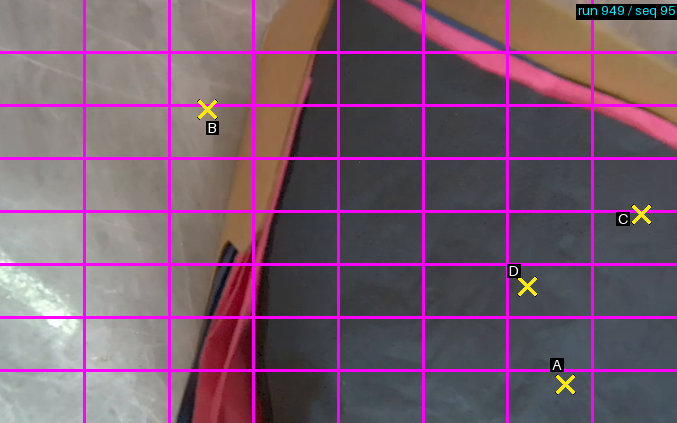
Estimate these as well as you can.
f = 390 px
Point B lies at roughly 4.5 in from the camera.
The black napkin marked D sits 5.1 in from the camera.
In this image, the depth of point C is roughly 5.5 in.
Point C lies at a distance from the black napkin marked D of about 1.8 in.
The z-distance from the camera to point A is 5.5 in.
